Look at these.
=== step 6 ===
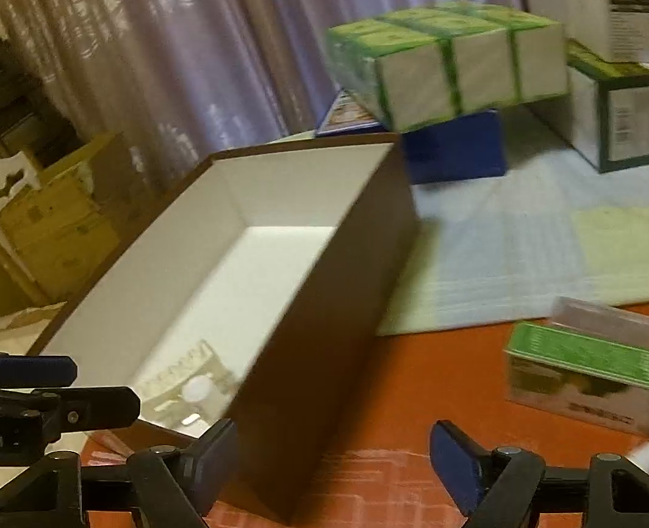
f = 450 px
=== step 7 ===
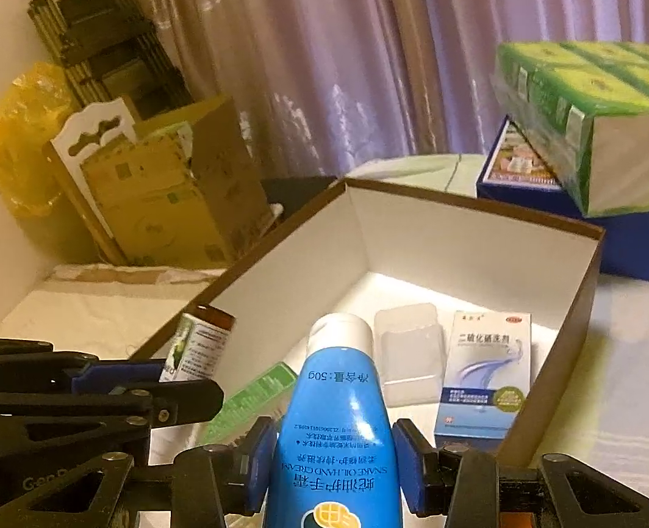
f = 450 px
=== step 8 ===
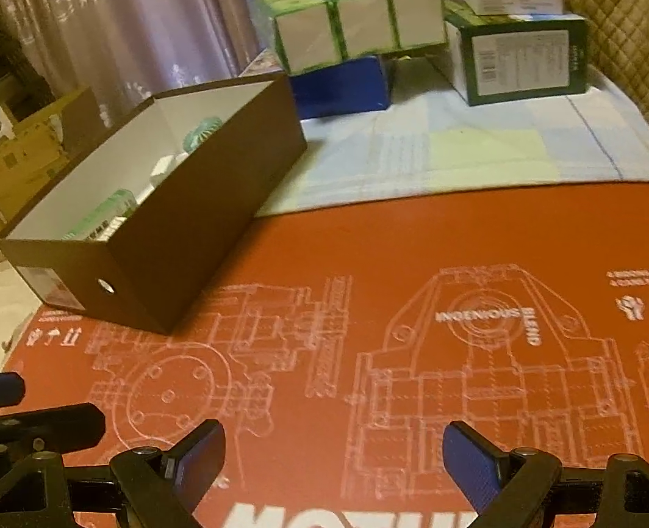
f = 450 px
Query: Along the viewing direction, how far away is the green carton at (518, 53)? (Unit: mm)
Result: 570 millimetres.
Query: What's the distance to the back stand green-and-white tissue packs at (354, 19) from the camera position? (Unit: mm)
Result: 583 millimetres.
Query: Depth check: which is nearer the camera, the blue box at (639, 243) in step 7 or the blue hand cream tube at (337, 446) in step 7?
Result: The blue hand cream tube.
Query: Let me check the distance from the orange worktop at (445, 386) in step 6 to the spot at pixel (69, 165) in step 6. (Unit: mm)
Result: 1320 millimetres.
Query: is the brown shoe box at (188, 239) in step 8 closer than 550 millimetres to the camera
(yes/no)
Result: Yes.
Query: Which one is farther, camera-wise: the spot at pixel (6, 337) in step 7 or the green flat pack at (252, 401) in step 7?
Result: The spot at pixel (6, 337) in step 7.
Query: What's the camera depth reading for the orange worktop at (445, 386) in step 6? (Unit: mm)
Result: 341 millimetres.
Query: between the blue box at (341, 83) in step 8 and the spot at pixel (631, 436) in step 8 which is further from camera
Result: The blue box at (341, 83) in step 8.
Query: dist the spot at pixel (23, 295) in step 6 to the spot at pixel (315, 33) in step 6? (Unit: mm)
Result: 1330 millimetres.
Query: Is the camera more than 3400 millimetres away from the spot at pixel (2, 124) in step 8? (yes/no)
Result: No.
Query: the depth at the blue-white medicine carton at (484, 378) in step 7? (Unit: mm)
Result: 307 millimetres.
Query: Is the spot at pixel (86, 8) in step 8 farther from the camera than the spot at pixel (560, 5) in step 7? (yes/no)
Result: Yes.
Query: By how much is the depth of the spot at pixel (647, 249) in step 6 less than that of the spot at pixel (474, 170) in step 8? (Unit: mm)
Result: 129 millimetres.
